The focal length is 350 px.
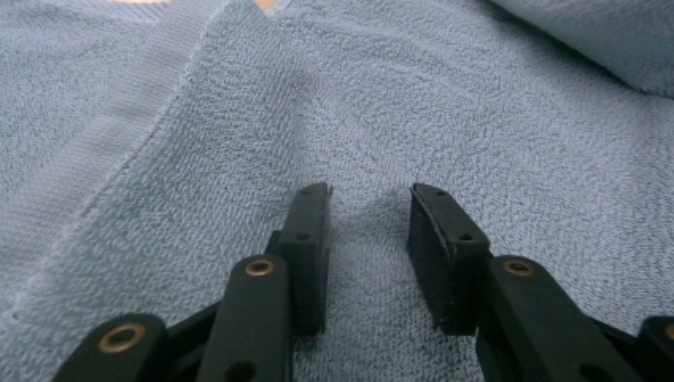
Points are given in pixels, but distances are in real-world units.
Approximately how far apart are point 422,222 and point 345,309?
0.104ft

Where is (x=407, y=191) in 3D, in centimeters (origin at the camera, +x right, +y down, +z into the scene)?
(2.7, 0.0, 13.3)

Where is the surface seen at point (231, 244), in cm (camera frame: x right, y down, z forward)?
(-3.0, 1.5, 9.9)

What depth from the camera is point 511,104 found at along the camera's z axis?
180mm

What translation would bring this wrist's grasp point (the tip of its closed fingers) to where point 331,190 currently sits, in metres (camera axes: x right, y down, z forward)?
(-0.012, -0.008, 0.010)

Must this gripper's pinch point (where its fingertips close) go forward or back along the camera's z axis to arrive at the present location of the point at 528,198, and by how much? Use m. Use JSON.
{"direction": "forward", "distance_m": 0.032}

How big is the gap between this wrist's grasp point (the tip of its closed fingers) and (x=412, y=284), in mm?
26

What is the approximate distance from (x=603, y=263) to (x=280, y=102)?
0.452 feet

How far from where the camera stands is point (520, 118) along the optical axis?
17.6 cm

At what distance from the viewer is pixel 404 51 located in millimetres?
186

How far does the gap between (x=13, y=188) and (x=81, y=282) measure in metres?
0.045

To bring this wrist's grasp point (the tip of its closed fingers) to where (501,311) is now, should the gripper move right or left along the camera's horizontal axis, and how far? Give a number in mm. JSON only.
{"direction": "right", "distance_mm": 21}

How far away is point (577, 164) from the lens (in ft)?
0.544

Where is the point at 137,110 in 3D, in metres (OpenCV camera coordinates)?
(-0.072, -0.029, 0.124)

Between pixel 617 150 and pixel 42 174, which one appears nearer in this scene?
pixel 42 174

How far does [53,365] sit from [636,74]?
27.6cm

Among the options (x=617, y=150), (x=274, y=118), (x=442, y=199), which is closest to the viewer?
(x=442, y=199)

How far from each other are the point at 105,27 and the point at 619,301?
244 millimetres

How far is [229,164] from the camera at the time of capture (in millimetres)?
115

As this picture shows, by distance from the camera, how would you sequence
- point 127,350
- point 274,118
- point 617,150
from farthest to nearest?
point 617,150, point 274,118, point 127,350

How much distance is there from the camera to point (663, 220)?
0.147m

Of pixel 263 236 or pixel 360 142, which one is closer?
pixel 263 236

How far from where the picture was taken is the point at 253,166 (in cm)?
11.9

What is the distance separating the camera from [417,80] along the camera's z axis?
0.177 m

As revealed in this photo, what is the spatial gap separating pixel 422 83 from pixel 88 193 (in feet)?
0.491

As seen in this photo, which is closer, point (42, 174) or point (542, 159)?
point (42, 174)

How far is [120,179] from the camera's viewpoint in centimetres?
9.2
